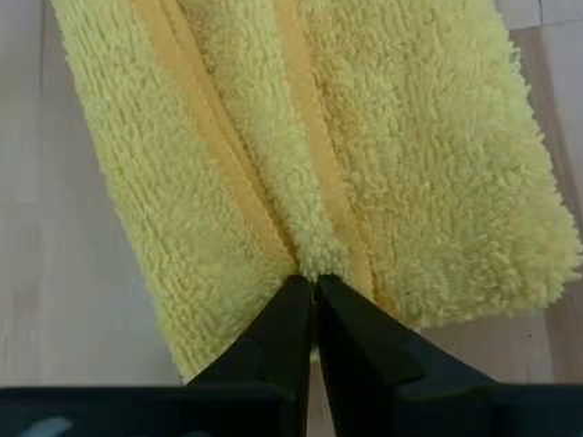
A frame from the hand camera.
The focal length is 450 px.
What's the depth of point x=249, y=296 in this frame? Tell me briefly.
Close to 10.5 cm.

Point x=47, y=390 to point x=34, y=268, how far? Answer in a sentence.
The distance is about 10.6 cm.

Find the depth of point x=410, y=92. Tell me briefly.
Approximately 10.7 cm.

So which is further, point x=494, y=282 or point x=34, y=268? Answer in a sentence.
The more distant is point x=34, y=268.

